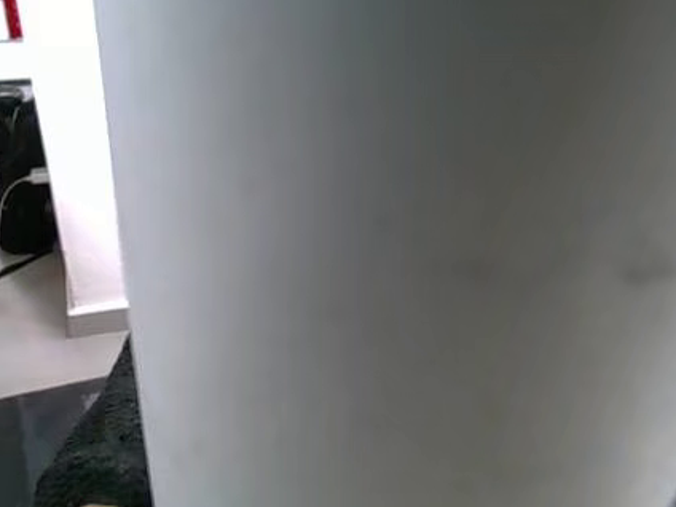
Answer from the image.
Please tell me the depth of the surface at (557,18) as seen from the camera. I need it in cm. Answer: Roughly 4.7 cm.
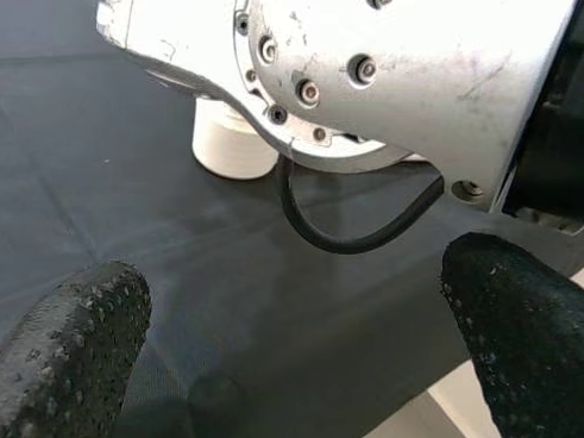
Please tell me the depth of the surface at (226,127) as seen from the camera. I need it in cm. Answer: Roughly 25.1 cm.
